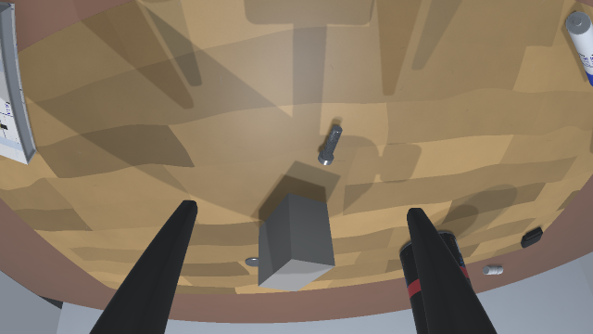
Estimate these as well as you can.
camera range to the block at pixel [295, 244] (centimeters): 18
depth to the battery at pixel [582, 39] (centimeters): 10
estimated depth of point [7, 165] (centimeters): 17
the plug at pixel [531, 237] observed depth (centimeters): 31
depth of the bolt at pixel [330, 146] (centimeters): 17
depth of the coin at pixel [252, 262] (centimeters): 29
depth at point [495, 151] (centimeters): 19
